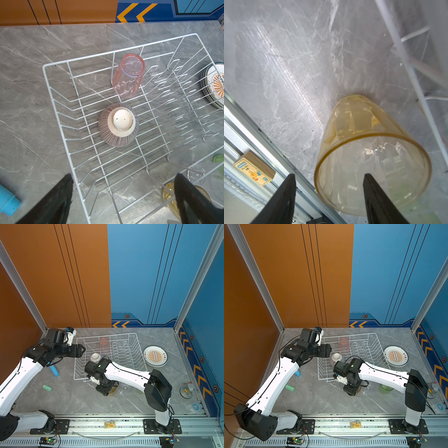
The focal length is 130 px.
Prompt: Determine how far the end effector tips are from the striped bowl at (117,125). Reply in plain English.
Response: The distance separating the striped bowl at (117,125) from the fingertips is 200 mm.

